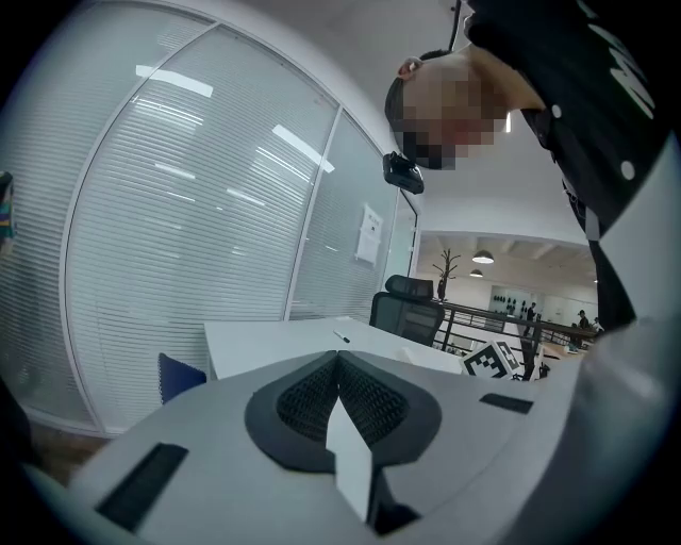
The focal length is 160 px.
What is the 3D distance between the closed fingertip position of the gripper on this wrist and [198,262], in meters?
0.72

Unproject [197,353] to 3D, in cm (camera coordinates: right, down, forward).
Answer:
(-62.6, 35.8, 52.8)

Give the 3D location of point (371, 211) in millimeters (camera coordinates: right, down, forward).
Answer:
(290, -550, 1359)

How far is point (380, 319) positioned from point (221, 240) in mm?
1099

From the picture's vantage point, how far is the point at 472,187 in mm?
1934

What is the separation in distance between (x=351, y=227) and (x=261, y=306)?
829 millimetres

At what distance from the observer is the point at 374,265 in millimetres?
1496

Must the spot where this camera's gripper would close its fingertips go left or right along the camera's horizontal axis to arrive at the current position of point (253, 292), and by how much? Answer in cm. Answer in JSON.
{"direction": "left", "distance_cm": 41.9}

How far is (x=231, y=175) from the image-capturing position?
0.56 meters

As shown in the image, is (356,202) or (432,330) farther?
(356,202)

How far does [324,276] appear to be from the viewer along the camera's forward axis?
3.429 ft

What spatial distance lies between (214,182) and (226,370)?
2.312 ft

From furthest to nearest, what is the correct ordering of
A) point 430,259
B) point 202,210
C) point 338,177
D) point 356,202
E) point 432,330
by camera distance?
point 430,259 > point 356,202 > point 338,177 > point 432,330 > point 202,210

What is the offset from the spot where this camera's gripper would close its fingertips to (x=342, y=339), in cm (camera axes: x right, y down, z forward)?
(0.6, 27.8, 66.2)

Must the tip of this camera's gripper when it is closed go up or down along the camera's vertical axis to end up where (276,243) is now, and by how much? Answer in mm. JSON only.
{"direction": "up", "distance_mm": 205}

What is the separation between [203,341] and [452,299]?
19.572 ft

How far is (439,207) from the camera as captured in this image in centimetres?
226.5

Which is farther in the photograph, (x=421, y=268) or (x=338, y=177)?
(x=421, y=268)

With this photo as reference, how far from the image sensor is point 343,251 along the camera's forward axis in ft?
3.78

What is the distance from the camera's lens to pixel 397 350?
2.369 ft

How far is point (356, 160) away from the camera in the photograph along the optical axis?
3.701 ft

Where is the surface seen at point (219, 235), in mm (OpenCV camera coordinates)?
(-504, -158, 579)

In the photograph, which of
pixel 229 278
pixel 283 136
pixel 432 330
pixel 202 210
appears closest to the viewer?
pixel 202 210

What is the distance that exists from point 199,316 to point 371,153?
1717mm

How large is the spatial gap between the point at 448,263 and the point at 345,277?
1.69 metres

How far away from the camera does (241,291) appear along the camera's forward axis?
2.203 feet

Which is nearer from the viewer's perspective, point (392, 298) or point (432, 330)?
point (432, 330)
